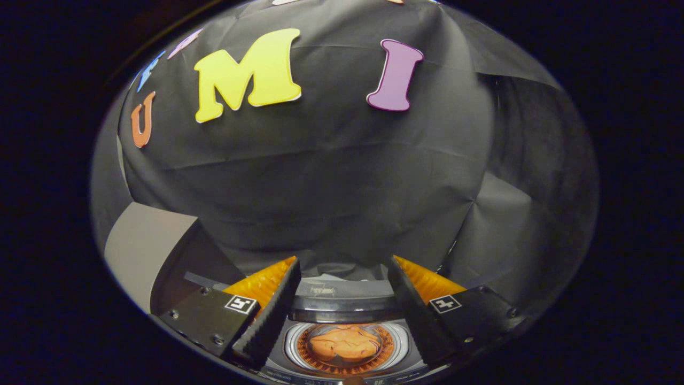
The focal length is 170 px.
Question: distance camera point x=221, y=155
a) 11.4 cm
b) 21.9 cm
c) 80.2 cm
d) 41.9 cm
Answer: d) 41.9 cm

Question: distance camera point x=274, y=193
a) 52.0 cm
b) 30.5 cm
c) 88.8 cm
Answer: a) 52.0 cm

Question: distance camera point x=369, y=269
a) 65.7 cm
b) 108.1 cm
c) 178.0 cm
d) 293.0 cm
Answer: a) 65.7 cm

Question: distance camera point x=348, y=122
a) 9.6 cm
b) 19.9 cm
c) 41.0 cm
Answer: c) 41.0 cm

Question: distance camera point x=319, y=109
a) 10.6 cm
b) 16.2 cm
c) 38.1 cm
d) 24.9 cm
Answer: c) 38.1 cm

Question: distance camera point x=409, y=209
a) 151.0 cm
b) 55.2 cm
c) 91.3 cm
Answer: b) 55.2 cm

